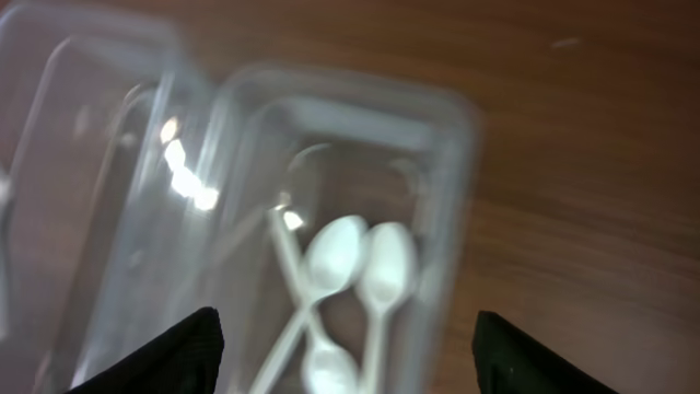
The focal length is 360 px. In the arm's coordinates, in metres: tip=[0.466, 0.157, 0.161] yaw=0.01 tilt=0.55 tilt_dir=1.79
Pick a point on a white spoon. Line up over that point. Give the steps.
White spoon: pixel (385, 286)
Spot straight below the gripper: (376, 267)
Gap right in the image ≈ 0.006 m
Gap up in the image ≈ -0.013 m
Image right, in the arm's axes = (cos(yaw), sin(yaw)) = (cos(0.01), sin(0.01)) = (1.000, 0.010)
Image up, in the arm's axes = (-sin(yaw), cos(yaw)) = (-0.010, 1.000)
Move = gap right × image right + gap up × image up = 0.006 × (1.000, 0.010) + (-0.013) × (-0.010, 1.000) = (0.006, -0.013) m
New position = tip + move = (0.466, 0.157) + (0.006, -0.013) = (0.472, 0.144) m
Distance to move = √(0.006² + (-0.013)²) = 0.014 m
Already lined up (within 0.02 m)? 0.014 < 0.02, so yes
